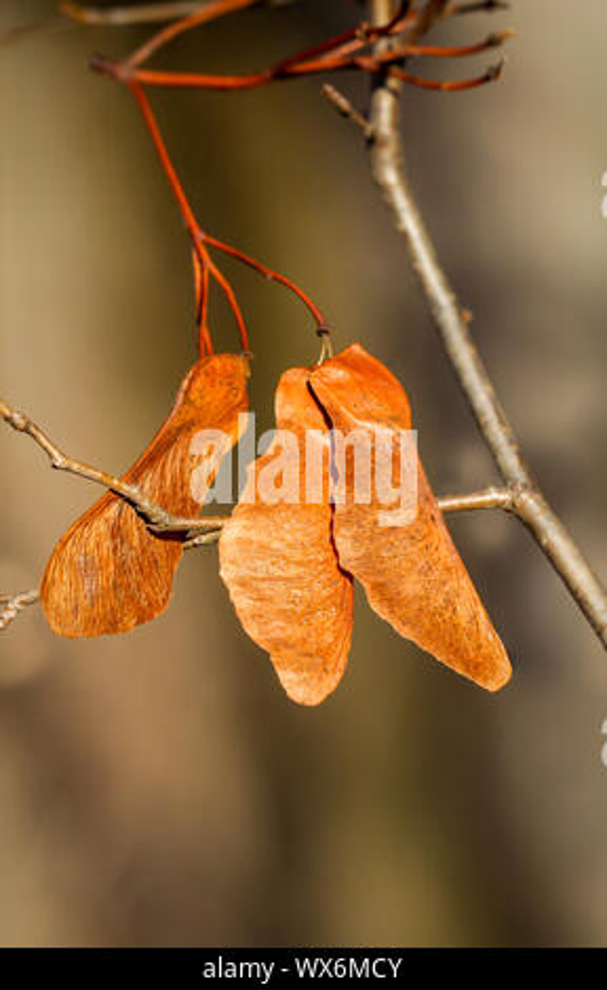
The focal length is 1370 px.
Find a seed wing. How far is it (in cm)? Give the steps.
Pixel: (114, 531)
Edge pixels: (70, 635), (241, 359)
Size in the image = √((241 - 70)² + (635 - 359)²) = 325 px
True size ≈ 2.8 cm
Distance = focal length × true size / size in the image = 1370 × 2.8 / 325 = 11.8 cm
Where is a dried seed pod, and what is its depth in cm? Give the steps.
Pixel: (407, 548)
Edge pixels: (331, 359), (487, 687)
Size in the image = √((487 - 331)² + (687 - 359)²) = 363 px
True size ≈ 3.1 cm
Distance = focal length × true size / size in the image = 1370 × 3.1 / 363 = 11.7 cm
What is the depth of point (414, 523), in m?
0.116
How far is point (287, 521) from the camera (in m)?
0.114
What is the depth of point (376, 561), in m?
0.114
